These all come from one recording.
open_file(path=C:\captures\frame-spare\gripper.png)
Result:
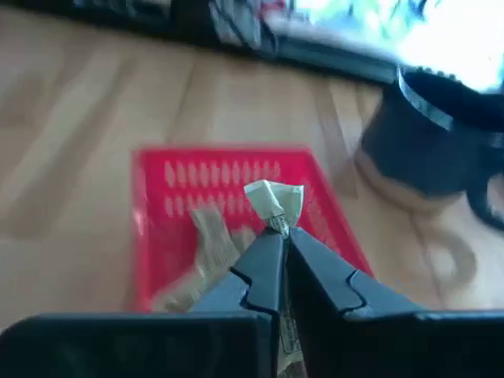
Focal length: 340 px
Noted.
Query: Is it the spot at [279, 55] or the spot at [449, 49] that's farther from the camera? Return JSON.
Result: {"answer": "spot at [449, 49]"}
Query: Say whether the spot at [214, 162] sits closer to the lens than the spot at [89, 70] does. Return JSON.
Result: {"answer": true}
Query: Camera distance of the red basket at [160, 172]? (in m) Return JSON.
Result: {"answer_m": 0.206}
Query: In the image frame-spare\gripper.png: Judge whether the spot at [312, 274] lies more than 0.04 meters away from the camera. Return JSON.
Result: {"answer": true}
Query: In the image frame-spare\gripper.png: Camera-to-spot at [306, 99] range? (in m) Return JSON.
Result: {"answer_m": 0.383}
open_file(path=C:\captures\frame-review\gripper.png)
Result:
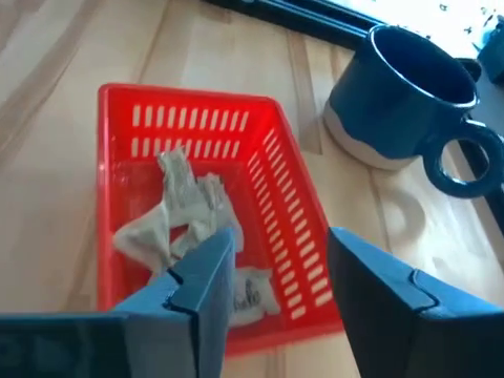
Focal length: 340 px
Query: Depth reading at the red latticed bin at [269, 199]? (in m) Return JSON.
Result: {"answer_m": 0.227}
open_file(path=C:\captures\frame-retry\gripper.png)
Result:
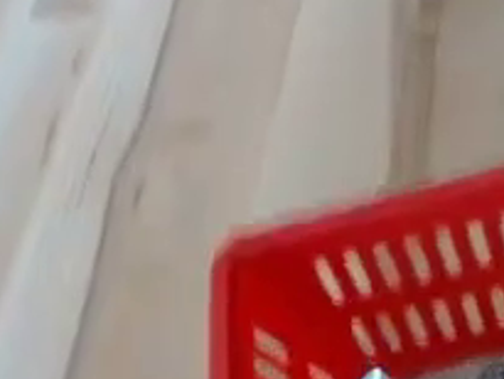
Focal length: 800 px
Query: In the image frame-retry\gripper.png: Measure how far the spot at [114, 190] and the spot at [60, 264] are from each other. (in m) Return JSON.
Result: {"answer_m": 0.031}
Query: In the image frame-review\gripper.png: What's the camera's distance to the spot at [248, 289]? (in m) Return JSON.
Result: {"answer_m": 0.196}
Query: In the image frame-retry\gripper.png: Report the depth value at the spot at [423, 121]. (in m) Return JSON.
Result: {"answer_m": 0.244}
